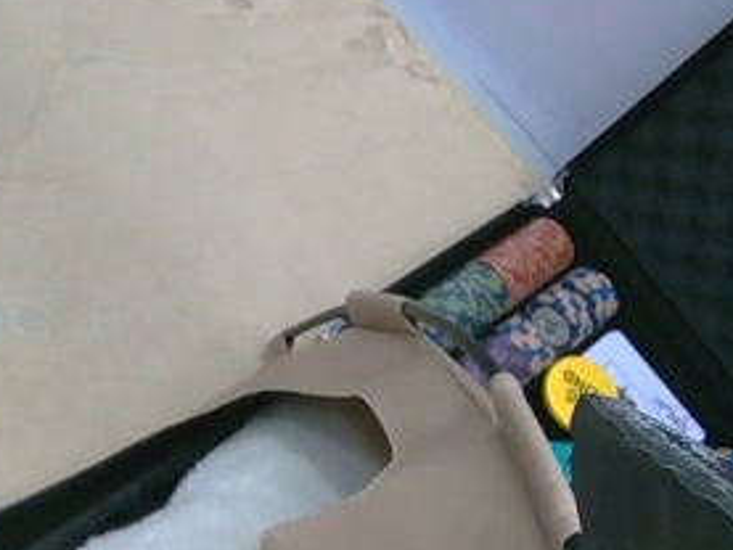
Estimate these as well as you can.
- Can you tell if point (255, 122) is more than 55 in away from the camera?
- no
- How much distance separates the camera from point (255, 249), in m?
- 0.646 m
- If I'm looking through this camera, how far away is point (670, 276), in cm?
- 69.8 cm
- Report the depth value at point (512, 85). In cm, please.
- 78.3 cm
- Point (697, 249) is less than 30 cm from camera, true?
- no
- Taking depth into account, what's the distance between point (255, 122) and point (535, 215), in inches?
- 7.7 in
